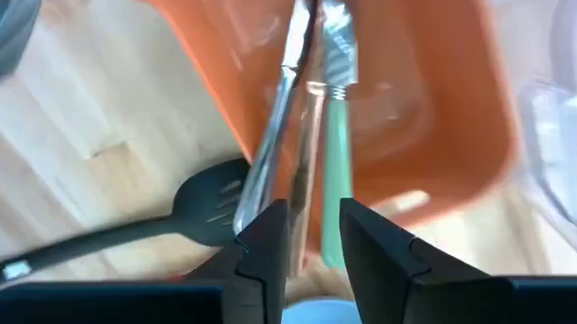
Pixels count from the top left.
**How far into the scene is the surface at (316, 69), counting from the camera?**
7.5 inches

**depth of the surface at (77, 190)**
11.0 inches

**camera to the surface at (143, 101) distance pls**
9.7 inches

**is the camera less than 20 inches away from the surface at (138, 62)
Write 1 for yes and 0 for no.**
1

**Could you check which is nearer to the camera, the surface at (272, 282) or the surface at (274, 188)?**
the surface at (272, 282)

